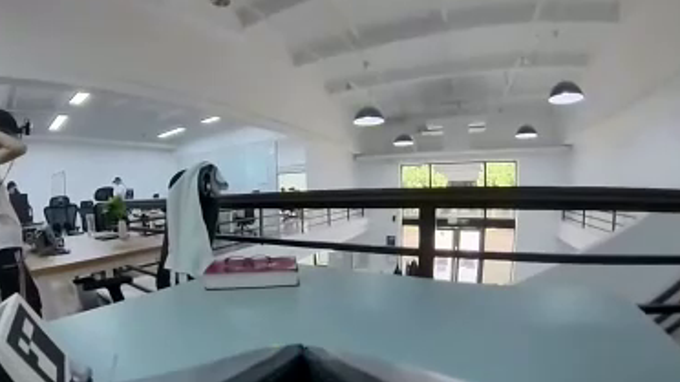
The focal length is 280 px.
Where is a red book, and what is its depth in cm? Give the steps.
Pixel: (251, 269)
Endpoints: (205, 273), (297, 273)
Apparent size = 297 - 205 = 92 px
Real size ≈ 28.0 cm
Depth = focal length * real size / apparent size = 280 * 28.0 / 92 = 85.2 cm
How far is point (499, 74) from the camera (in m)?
5.125
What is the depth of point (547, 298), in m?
0.565
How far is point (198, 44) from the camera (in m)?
3.496
